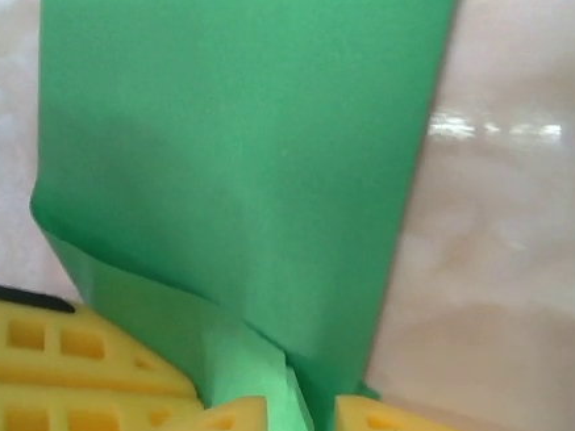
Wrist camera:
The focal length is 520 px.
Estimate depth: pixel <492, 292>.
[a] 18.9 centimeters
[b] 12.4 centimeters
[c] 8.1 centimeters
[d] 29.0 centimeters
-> [c] 8.1 centimeters
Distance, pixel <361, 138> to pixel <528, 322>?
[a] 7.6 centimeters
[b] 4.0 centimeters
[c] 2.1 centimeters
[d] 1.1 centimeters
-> [b] 4.0 centimeters
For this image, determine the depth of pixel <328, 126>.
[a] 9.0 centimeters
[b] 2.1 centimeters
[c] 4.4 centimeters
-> [a] 9.0 centimeters
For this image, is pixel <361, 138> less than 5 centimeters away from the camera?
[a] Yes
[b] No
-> [b] No
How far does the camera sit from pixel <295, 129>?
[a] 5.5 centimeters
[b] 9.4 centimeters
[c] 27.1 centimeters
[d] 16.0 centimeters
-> [b] 9.4 centimeters
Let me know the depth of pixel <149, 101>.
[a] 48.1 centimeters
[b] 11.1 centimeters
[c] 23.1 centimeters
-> [b] 11.1 centimeters
